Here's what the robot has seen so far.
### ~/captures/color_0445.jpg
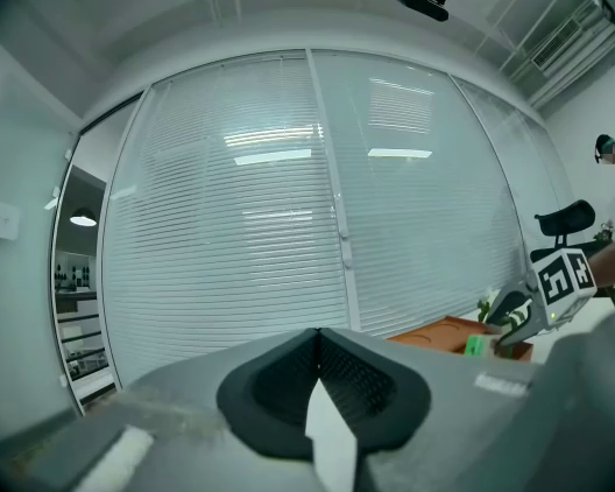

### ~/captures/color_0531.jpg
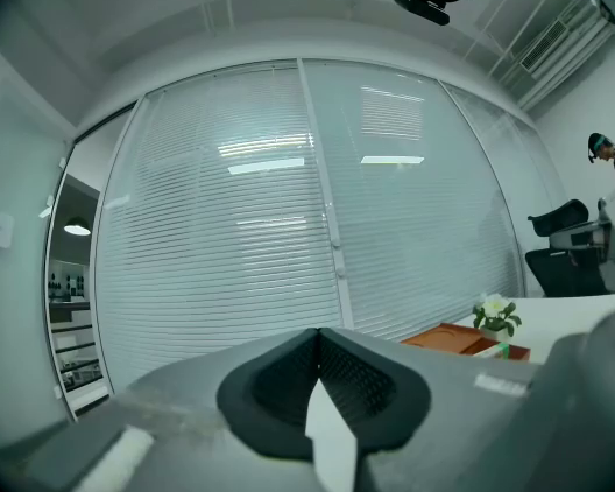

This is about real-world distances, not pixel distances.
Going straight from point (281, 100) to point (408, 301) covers 103 centimeters.
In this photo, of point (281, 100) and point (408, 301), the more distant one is point (281, 100).
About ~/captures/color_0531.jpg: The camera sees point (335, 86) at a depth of 71 centimeters.
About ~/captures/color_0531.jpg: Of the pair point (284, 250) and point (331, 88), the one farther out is point (331, 88).
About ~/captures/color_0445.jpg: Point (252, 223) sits 58 centimeters from the camera.
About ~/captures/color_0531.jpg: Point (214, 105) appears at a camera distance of 68 centimeters.
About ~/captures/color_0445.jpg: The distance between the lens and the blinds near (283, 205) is 59 centimeters.
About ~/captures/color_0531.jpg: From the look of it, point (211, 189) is 60 centimeters from the camera.
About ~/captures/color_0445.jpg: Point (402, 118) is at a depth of 65 centimeters.
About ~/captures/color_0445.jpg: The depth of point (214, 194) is 59 centimeters.
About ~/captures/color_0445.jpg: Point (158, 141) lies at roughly 62 centimeters from the camera.
